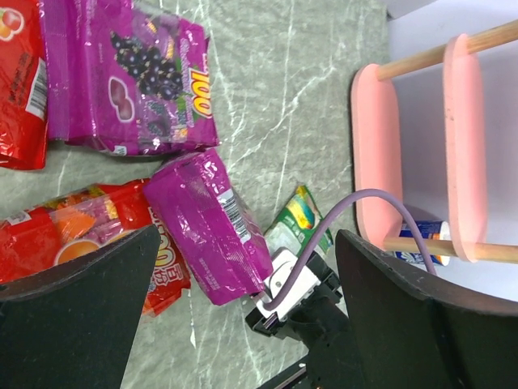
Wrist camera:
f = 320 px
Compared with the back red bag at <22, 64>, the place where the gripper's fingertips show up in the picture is lower.
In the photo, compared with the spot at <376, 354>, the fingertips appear higher.
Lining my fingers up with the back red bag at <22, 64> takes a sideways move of 17.7 cm to the left.
